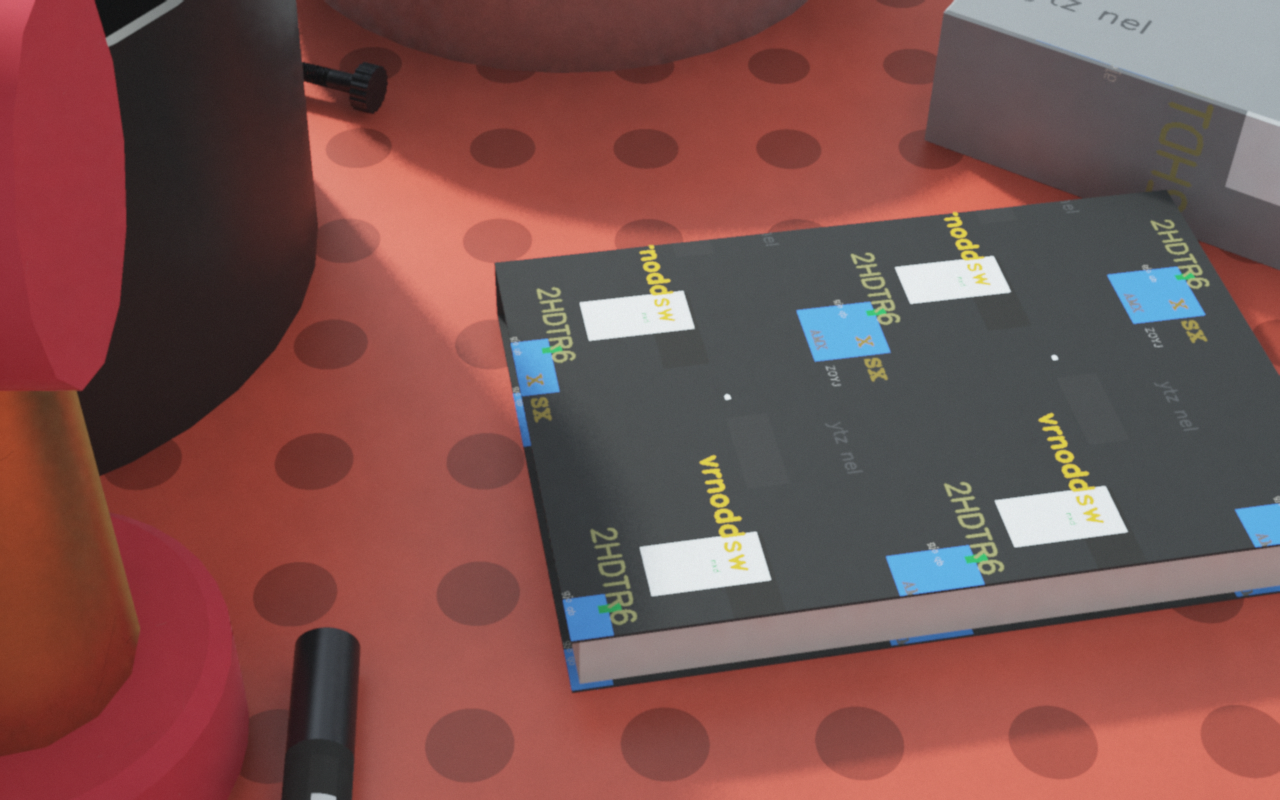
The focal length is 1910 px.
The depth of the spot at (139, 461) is 46.6 cm.
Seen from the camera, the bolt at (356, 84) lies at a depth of 55.8 cm.
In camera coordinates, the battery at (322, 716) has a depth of 39.6 cm.
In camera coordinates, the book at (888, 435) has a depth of 45.1 cm.
